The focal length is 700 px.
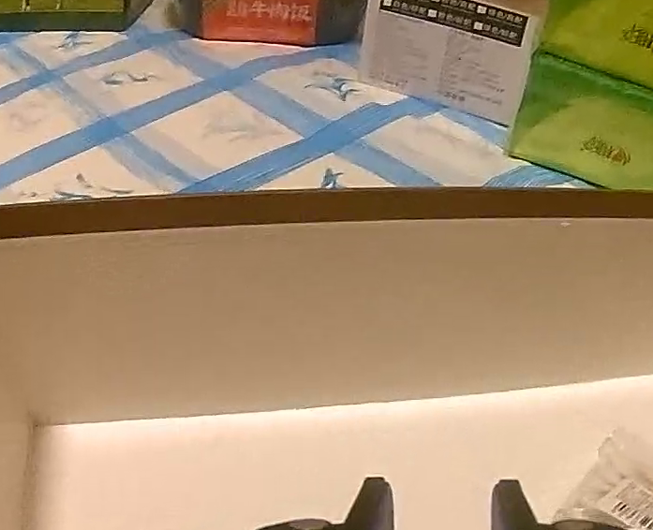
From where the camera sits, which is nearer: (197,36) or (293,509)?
(293,509)

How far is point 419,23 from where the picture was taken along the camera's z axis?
50.0 cm

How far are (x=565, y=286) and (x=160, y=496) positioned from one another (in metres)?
0.186

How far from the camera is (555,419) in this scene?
0.306 m

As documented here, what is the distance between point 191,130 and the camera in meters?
0.478

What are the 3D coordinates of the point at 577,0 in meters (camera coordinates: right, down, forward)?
(0.155, -0.174, 0.407)

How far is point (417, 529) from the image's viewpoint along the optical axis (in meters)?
0.263

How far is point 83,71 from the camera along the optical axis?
21.35 inches

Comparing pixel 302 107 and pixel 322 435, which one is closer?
pixel 322 435

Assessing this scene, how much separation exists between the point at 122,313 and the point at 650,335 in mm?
234

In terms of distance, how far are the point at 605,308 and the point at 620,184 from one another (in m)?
0.205

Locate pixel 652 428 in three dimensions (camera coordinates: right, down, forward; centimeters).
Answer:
(15.6, 7.8, 30.5)

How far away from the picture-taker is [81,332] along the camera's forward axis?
253mm

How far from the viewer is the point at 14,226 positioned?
0.219 m

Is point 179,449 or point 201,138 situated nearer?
point 179,449

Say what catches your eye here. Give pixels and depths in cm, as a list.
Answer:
- bag [643, 507]: 26.4 cm

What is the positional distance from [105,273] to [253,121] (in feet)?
0.904

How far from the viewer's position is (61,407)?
0.924 ft
